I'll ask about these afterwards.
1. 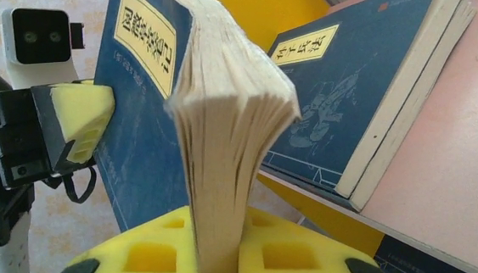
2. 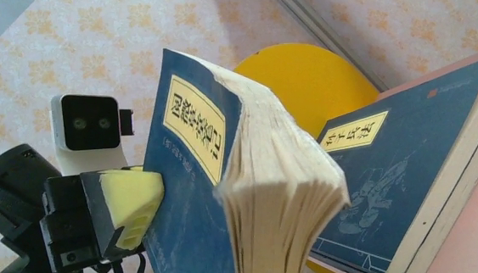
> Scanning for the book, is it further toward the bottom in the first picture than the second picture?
no
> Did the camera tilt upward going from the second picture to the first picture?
no
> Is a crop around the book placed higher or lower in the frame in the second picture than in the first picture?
lower
